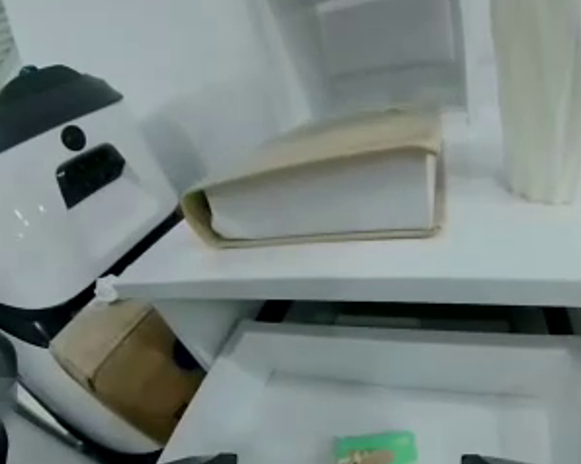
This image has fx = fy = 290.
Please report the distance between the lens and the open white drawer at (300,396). 29.8 centimetres
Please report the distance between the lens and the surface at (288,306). 43.1 centimetres
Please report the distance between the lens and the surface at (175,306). 27.2 centimetres
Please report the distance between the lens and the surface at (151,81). 85.1 centimetres
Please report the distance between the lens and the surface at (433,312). 33.9 centimetres
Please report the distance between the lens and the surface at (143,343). 34.4 centimetres
